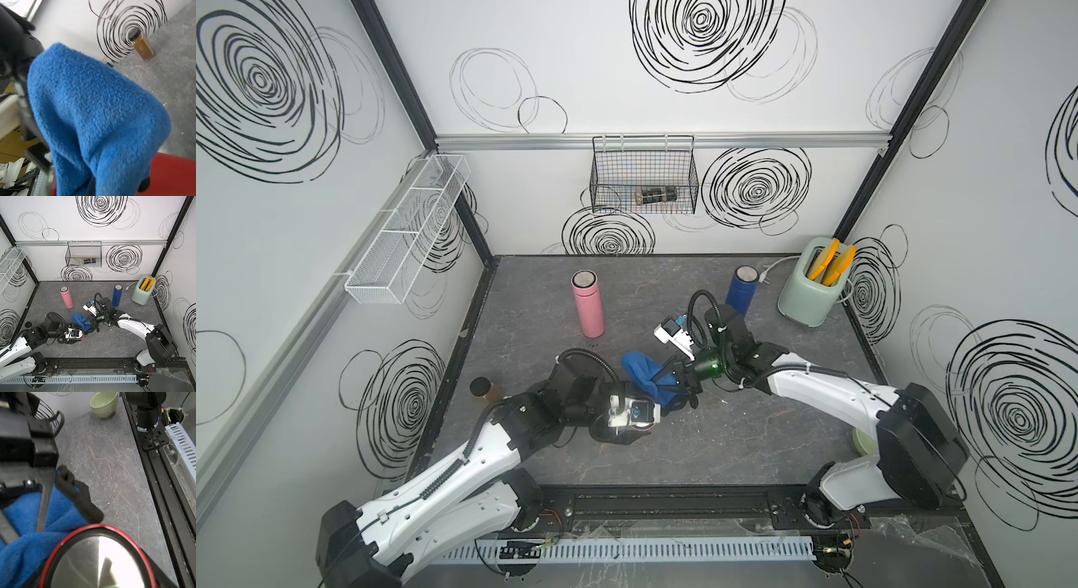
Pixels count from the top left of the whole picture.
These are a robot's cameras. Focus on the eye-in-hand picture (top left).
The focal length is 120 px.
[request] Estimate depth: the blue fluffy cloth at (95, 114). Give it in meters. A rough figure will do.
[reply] 0.06 meters from the camera.
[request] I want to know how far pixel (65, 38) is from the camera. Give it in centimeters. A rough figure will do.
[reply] Depth: 59 centimeters.
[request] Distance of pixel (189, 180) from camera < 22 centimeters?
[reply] Yes
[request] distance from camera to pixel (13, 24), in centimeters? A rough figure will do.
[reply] 14 centimeters.
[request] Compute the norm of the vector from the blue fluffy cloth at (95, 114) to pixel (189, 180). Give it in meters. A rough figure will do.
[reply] The distance is about 0.18 meters.
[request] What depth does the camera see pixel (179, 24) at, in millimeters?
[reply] 393 millimeters or so.
